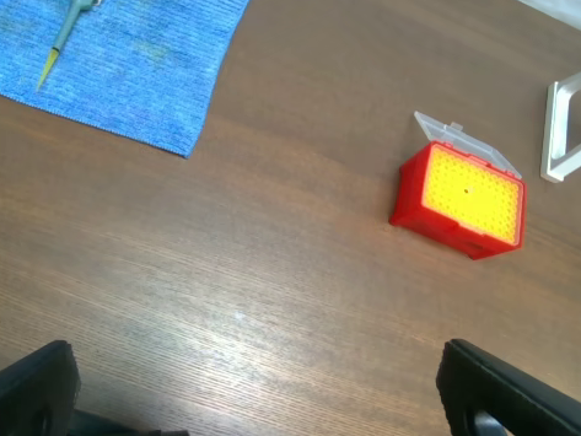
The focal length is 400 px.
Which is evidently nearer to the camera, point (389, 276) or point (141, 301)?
point (141, 301)

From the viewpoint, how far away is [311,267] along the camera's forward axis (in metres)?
0.416

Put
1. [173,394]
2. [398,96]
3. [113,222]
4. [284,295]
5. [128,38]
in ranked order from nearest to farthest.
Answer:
[173,394]
[113,222]
[284,295]
[128,38]
[398,96]

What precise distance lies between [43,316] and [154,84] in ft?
0.849

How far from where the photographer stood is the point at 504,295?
486 mm

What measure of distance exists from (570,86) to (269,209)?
1.599 feet

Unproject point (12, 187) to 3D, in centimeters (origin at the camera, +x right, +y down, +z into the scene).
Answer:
(-25.6, -2.8, 34.1)

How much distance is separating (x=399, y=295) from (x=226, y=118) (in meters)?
0.269

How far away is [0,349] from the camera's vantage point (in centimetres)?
30.0

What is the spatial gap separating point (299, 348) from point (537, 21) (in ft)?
2.169

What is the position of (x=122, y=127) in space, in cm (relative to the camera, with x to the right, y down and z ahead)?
(-17.3, -9.3, 39.3)

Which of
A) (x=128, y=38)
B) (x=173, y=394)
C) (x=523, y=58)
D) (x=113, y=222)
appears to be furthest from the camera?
(x=523, y=58)

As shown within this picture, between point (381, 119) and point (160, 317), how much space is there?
0.352m

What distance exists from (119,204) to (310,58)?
0.299 m

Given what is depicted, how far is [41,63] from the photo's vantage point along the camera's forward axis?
1.262ft

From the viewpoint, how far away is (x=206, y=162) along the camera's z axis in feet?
1.356

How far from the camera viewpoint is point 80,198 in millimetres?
358

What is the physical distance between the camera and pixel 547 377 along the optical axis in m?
0.469

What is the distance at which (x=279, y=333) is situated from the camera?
383mm

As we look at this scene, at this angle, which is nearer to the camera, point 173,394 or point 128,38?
point 173,394

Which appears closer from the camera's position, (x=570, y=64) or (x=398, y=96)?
(x=398, y=96)

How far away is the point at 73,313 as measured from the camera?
32.7 cm

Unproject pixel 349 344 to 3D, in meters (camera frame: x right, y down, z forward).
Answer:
(0.058, 0.126, 0.404)
